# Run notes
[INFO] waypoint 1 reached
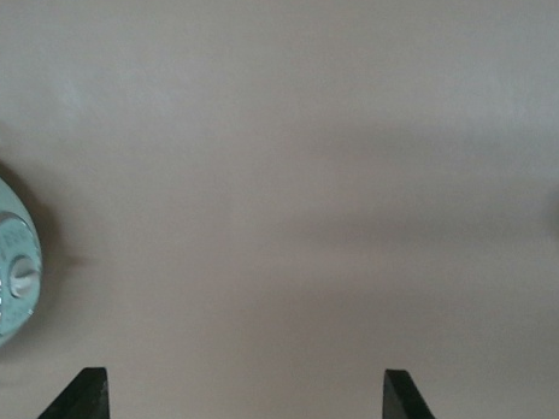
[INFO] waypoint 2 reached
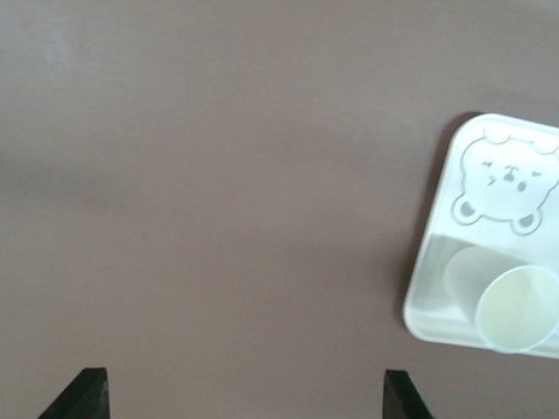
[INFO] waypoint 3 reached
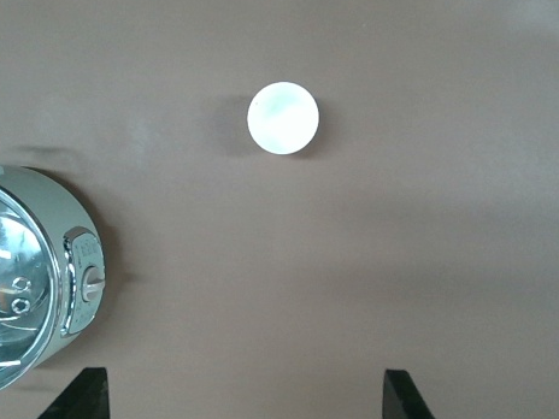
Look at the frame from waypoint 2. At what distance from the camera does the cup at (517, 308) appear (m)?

0.405 metres

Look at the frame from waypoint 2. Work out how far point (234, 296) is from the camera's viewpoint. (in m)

0.433 metres

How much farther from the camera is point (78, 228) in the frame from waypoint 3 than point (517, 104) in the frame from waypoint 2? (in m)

0.107 metres

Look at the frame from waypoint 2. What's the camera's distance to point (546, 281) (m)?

0.390 metres

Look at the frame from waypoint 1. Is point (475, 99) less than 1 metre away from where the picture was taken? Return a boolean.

true

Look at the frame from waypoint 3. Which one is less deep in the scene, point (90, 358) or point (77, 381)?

point (77, 381)

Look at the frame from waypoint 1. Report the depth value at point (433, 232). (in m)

0.548 metres

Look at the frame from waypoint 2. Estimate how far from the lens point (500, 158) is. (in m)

0.428 metres

